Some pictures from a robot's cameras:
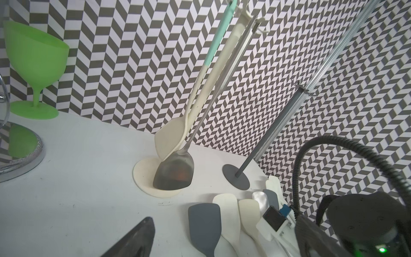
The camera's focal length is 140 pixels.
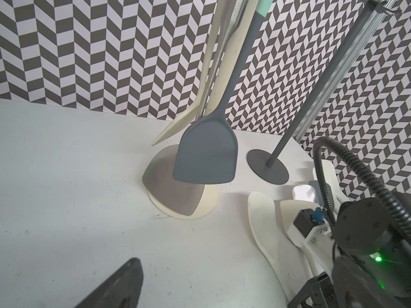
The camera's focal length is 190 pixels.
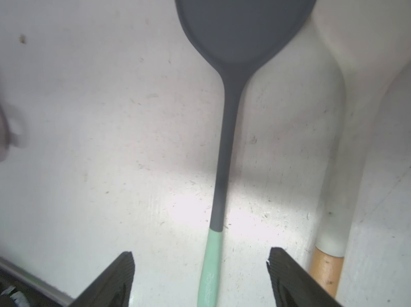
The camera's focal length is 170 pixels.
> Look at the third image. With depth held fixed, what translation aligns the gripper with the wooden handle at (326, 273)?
right by 0.100 m, then down by 0.038 m
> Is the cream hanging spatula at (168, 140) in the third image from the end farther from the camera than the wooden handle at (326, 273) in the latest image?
yes
